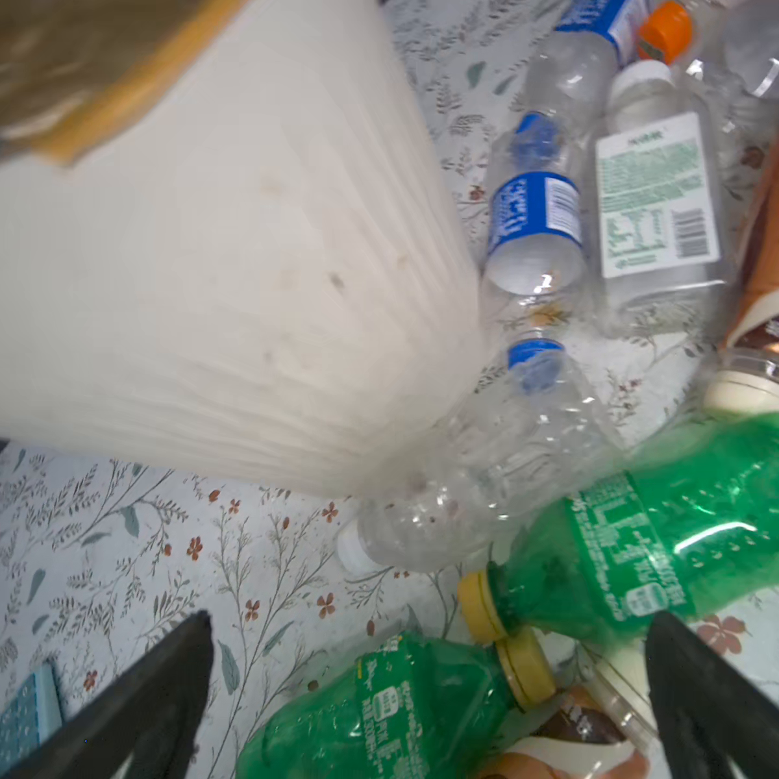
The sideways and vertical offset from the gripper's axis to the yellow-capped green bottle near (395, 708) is 1.3cm left and 13.2cm down.
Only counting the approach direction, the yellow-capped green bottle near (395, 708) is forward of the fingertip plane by 6.2cm.
